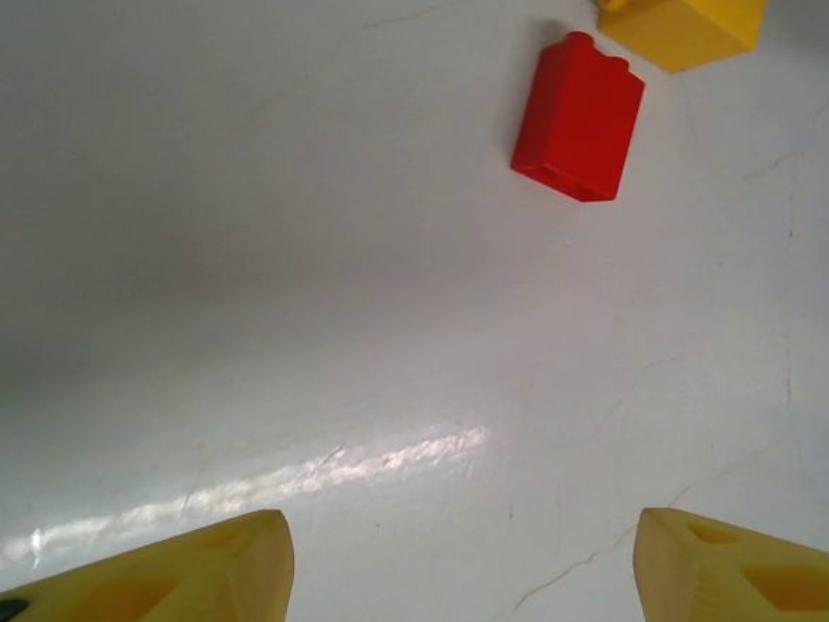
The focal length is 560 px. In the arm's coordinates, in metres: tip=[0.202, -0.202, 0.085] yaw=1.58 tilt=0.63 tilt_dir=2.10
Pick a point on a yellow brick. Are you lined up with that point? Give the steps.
Yellow brick: at (683, 21)
Going straight down, the gripper lands at: (325, 428)
Gap right in the image ≈ 0.104 m
Gap up in the image ≈ 0.114 m
Image right, in the arm's axes = (cos(yaw), sin(yaw)) = (cos(1.58), sin(1.58)) = (-0.009, 1.000)
Image up, in the arm's axes = (-sin(yaw), cos(yaw)) = (-1.000, -0.009)
Move = gap right × image right + gap up × image up = 0.104 × (-0.009, 1.000) + 0.114 × (-1.000, -0.009) = (-0.115, 0.103) m
New position = tip + move = (0.202, -0.202) + (-0.115, 0.103) = (0.087, -0.099) m
Length of the move = √((-0.115)² + 0.103²) = 0.154 m
Lined up (within 0.02 m)? 0.154 ≥ 0.02, so no
